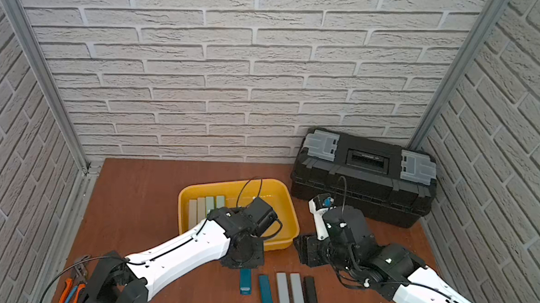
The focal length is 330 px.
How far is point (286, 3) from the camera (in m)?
0.841
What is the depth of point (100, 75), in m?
1.003
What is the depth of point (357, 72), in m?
0.991
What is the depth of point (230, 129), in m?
1.159
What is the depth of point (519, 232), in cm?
76.5
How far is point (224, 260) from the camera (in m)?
0.773
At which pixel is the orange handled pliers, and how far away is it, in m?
(69, 283), 0.919 m
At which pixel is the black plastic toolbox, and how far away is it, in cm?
(383, 182), 96.4 cm
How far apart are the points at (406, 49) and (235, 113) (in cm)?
52.4
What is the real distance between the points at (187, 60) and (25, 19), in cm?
42.5
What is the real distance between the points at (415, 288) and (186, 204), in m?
0.713
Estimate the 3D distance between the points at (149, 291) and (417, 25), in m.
0.948
